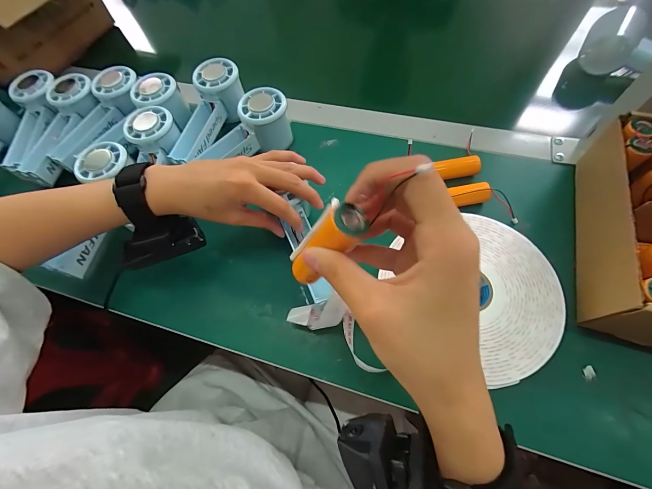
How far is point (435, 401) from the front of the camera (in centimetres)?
13.5

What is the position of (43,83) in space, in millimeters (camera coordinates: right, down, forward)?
(-375, -214, 399)

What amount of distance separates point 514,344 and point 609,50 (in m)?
0.410

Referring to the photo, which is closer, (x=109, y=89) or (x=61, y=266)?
(x=61, y=266)

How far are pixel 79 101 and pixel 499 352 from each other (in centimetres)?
55.5

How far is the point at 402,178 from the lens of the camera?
13.0cm

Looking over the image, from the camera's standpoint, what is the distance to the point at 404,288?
0.137 meters

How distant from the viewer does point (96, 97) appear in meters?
0.387

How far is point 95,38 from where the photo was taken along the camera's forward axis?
20.65 inches

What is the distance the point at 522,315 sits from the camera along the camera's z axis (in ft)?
0.871

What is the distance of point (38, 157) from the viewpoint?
1.192 feet

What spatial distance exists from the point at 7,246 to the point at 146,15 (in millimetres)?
849

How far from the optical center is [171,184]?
257 millimetres

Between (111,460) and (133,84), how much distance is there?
1.327ft

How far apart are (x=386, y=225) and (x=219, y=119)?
0.313m

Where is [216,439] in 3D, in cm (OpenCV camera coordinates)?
(-8.6, 15.2, 23.6)

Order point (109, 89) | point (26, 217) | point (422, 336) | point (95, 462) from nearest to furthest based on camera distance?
point (422, 336) → point (95, 462) → point (26, 217) → point (109, 89)

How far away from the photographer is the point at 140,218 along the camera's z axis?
0.864ft

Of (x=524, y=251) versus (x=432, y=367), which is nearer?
(x=432, y=367)

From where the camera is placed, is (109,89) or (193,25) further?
(193,25)

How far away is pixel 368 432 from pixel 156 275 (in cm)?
27.6

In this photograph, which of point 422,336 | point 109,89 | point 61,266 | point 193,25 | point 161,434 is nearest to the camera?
point 422,336

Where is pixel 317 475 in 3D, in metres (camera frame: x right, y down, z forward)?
(-0.010, 0.263, 0.342)
